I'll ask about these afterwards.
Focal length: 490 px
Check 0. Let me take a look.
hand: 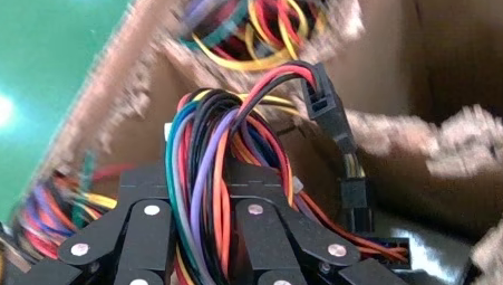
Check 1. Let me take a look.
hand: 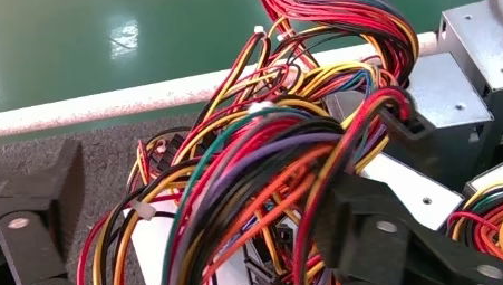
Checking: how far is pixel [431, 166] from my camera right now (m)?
0.346
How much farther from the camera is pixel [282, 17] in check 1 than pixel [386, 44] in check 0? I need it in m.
0.117
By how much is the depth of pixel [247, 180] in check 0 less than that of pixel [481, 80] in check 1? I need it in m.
0.204
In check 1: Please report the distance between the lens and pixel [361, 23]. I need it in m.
0.311
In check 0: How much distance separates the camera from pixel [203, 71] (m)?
0.221
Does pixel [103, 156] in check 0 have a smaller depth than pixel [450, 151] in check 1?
Yes
